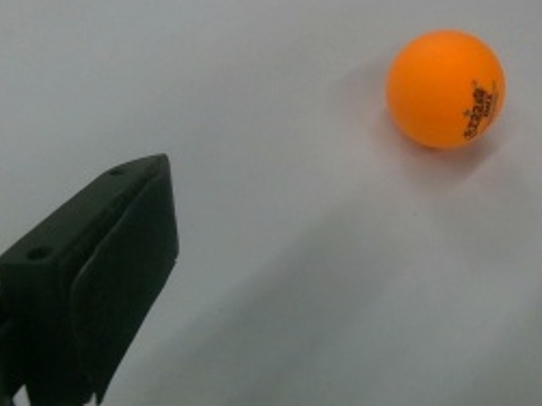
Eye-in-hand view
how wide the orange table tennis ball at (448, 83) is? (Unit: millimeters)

About 37 mm.

